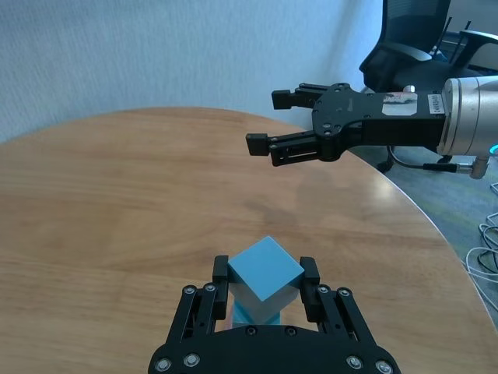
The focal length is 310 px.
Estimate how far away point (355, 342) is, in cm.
10.1
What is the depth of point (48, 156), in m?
0.386
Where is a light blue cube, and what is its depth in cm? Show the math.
Location: (265, 274)
Edge pixels: (243, 251), (286, 305)
Apparent size = √((286 − 243)² + (305 − 251)²) = 69 px
True size ≈ 3.9 cm
Distance from the camera = focal length × true size / apparent size = 310 × 3.9 / 69 = 17.5 cm
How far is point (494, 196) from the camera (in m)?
1.580
